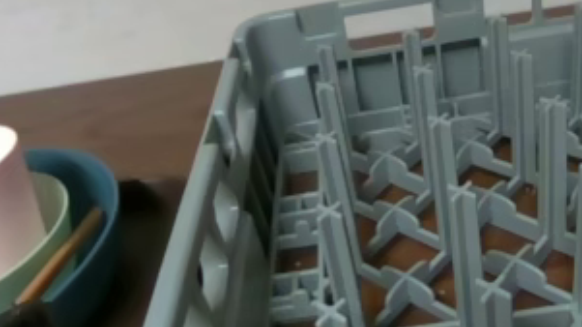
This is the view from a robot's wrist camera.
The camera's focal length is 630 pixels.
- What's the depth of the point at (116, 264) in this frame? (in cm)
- 37.0 cm
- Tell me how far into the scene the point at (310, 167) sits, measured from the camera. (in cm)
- 43.1 cm
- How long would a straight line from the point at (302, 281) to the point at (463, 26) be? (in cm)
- 20.7 cm
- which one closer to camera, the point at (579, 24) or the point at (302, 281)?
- The point at (302, 281)
